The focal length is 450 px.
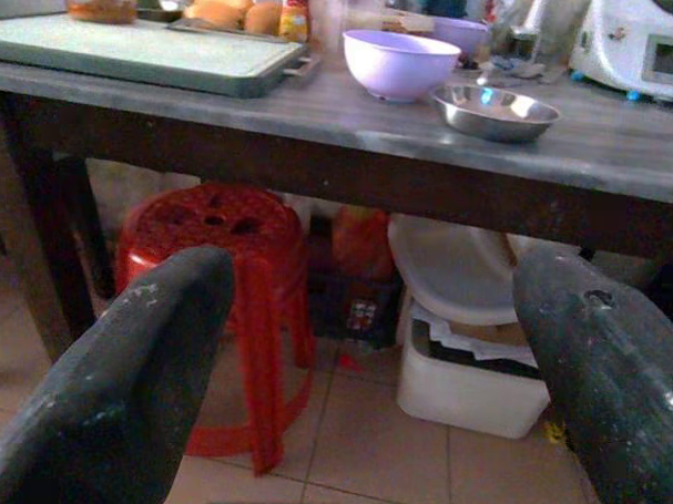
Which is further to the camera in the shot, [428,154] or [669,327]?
[428,154]

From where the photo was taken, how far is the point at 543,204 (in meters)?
0.454

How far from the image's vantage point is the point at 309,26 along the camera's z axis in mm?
722

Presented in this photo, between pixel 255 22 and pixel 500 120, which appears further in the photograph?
pixel 255 22

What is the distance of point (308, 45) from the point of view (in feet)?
2.162

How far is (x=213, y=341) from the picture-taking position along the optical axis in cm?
8.6

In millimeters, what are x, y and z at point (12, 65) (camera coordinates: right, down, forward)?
(-351, -202, 486)

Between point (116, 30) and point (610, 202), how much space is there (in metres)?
0.638

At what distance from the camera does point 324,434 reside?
0.941 metres

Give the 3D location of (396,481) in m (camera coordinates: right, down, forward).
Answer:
(0.118, 0.452, 0.875)

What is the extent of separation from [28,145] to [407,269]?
642mm

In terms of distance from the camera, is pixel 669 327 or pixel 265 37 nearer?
pixel 669 327

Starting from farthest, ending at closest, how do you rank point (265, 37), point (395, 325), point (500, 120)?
1. point (395, 325)
2. point (265, 37)
3. point (500, 120)

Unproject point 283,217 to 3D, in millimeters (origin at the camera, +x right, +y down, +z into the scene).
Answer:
(-89, -58, 759)

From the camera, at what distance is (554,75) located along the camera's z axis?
762 mm

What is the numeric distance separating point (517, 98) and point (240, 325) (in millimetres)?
507

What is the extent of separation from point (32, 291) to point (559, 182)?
2.450ft

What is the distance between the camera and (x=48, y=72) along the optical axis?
0.479 meters

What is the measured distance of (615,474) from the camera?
6.3 cm

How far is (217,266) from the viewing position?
9.0 cm

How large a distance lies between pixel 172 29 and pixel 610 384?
2.383 feet

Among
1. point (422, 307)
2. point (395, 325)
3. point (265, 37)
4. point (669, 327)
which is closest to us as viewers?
point (669, 327)

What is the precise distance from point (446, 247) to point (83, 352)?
3.008 ft
